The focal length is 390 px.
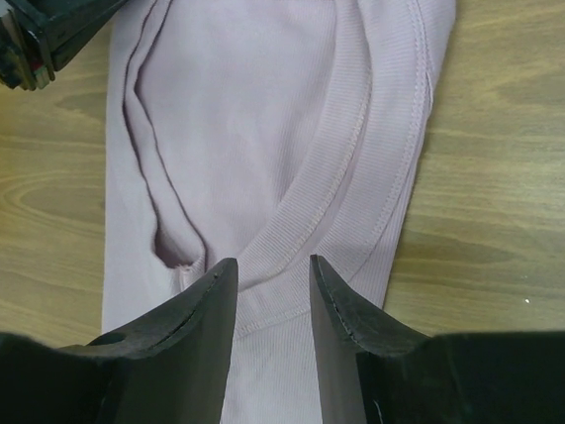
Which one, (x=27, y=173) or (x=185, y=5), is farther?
(x=27, y=173)

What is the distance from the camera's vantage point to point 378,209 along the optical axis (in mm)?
195

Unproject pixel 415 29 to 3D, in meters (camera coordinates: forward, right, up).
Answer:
(0.170, 0.058, 0.080)

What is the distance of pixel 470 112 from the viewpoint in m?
0.175

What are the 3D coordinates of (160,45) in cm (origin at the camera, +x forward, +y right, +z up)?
(24.9, -7.7, 10.6)

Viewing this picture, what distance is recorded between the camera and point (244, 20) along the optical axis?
22.1 centimetres

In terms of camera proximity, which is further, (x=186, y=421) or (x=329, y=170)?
(x=329, y=170)

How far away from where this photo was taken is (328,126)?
0.204 m

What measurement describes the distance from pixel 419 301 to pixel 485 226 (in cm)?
4.7

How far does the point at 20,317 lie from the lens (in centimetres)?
33.4

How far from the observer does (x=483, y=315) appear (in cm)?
17.7

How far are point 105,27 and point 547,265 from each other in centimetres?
29.8

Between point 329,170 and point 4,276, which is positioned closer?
point 329,170

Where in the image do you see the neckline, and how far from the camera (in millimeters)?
(309,208), 211 millimeters

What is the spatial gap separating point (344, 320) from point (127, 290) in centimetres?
22.7

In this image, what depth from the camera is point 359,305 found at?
0.094 metres

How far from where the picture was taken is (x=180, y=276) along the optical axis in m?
0.250

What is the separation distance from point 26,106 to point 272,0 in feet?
0.738
